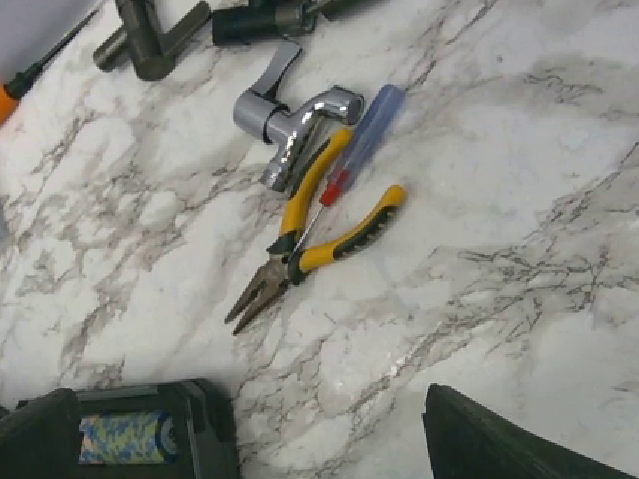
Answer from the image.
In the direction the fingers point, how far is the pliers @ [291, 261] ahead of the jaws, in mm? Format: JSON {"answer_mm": 210}
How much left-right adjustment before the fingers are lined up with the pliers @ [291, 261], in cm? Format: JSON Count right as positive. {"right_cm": 1.9}
